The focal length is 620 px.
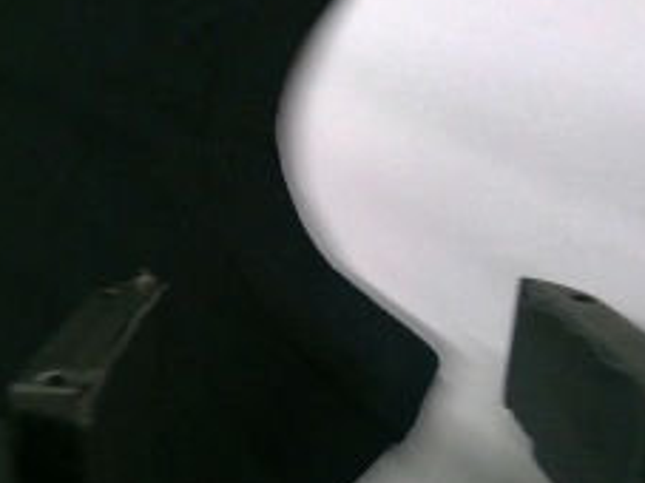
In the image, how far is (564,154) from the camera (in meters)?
0.135

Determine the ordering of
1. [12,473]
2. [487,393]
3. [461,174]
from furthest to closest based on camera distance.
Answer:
[461,174]
[487,393]
[12,473]

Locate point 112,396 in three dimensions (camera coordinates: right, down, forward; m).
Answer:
(-0.024, 0.018, 0.068)

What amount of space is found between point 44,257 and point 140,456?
0.084 m

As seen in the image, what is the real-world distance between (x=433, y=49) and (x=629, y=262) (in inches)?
2.74

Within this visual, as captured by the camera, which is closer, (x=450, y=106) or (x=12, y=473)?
(x=12, y=473)

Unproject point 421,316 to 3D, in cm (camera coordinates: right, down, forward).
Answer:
(1.9, 1.5, 12.4)

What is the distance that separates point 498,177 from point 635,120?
0.030m

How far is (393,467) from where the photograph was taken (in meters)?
0.111

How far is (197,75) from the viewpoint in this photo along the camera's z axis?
6.44 inches

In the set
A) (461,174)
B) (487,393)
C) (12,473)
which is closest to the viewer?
(12,473)

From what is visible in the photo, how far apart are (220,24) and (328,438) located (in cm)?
11.7

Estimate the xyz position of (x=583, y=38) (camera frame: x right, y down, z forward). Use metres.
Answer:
(0.060, -0.046, 0.149)

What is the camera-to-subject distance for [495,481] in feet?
0.350

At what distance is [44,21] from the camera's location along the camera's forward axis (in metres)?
0.190

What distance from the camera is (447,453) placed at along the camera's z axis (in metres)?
0.111

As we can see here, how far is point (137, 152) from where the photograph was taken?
6.09 inches

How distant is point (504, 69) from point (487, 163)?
26mm

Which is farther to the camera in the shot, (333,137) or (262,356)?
(333,137)

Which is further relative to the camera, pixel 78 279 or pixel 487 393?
pixel 78 279

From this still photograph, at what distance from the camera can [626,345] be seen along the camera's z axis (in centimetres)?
7.4

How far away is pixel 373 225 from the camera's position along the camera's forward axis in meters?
0.136

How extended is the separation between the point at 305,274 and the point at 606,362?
6.7cm
